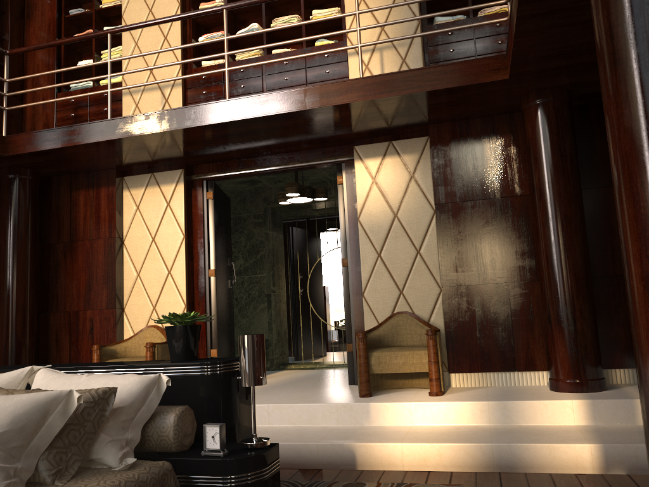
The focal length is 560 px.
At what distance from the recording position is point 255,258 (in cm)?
628

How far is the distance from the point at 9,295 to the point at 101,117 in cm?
178

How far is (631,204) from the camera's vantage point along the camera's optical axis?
59.2 inches

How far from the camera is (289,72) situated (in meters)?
4.74

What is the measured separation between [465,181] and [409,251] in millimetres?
660

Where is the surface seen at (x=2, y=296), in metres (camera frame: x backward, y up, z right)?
(-4.60, -0.43, -2.64)

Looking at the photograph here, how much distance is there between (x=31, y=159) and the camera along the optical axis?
4543mm

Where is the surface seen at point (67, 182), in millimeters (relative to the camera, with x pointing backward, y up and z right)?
(-5016, 546, -2294)

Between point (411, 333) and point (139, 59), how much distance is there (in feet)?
11.2

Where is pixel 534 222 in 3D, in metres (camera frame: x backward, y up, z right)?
(-3.70, 0.14, 1.38)

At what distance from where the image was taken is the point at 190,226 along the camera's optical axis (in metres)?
4.86

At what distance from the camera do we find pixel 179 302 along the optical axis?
15.4ft

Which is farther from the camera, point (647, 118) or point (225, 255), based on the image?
point (225, 255)

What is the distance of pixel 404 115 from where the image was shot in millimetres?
3988

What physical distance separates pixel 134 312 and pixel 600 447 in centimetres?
364

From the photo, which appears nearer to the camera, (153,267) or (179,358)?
(179,358)

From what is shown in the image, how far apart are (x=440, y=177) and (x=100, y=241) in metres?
2.92

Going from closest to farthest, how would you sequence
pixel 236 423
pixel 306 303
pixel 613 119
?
1. pixel 613 119
2. pixel 236 423
3. pixel 306 303

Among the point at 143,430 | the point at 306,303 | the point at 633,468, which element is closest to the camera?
the point at 143,430

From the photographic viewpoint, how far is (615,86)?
61.2 inches

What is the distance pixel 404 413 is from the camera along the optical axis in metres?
3.39

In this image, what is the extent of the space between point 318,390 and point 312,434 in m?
0.91

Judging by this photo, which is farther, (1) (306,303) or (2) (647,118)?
(1) (306,303)
